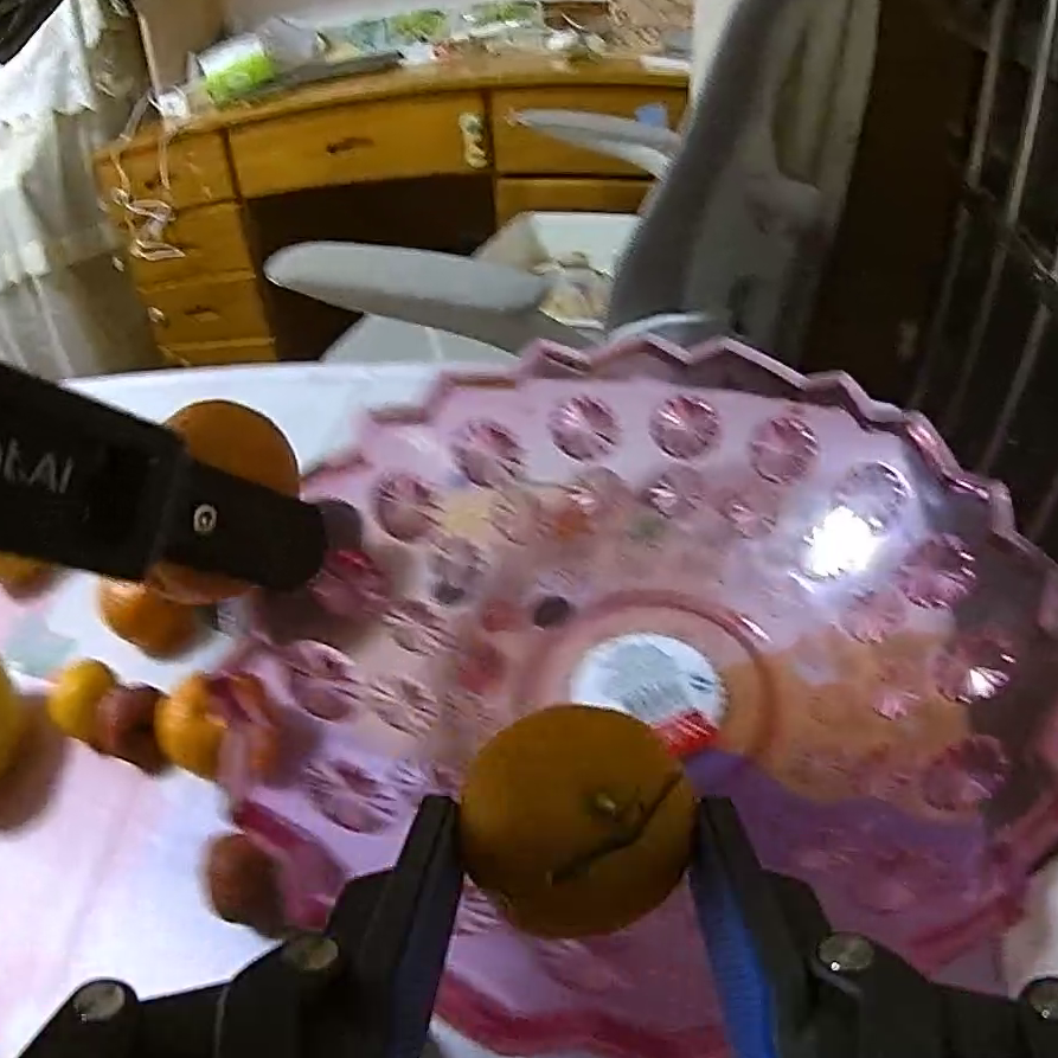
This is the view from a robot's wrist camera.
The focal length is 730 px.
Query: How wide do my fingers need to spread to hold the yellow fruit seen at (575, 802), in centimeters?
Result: 3.8
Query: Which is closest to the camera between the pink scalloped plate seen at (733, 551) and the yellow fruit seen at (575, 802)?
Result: yellow fruit
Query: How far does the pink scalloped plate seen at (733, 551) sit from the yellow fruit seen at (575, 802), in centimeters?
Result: 20.4
